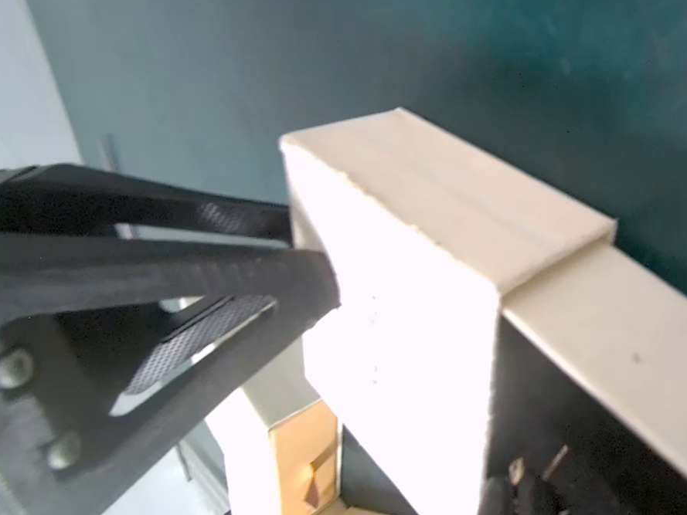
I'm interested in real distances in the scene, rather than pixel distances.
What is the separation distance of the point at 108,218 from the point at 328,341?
0.074m

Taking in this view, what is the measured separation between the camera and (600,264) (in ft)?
0.309

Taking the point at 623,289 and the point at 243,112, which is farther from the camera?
the point at 243,112

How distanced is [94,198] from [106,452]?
0.069 m

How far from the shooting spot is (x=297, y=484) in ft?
0.886

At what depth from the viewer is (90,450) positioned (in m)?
0.144

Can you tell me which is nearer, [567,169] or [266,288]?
[567,169]

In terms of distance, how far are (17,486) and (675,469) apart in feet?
0.435

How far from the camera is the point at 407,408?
5.03 inches

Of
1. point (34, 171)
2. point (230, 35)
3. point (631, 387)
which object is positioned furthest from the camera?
point (230, 35)

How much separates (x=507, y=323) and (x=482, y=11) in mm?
70

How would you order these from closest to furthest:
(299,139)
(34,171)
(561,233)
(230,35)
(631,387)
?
(631,387) < (561,233) < (299,139) < (34,171) < (230,35)

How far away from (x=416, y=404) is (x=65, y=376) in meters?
0.079

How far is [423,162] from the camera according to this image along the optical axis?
12.5cm

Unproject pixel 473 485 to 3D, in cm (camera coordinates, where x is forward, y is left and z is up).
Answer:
(11.2, -2.8, -4.6)

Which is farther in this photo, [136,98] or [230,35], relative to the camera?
[136,98]

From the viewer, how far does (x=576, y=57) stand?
9.6cm

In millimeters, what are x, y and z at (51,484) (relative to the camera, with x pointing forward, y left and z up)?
(139, 59, -45)

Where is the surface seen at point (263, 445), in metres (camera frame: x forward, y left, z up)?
(0.252, 0.031, -0.076)

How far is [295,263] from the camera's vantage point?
0.140 m

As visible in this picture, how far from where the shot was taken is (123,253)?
133 mm

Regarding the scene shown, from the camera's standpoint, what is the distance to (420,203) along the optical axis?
111mm

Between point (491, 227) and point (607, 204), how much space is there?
2.6 centimetres
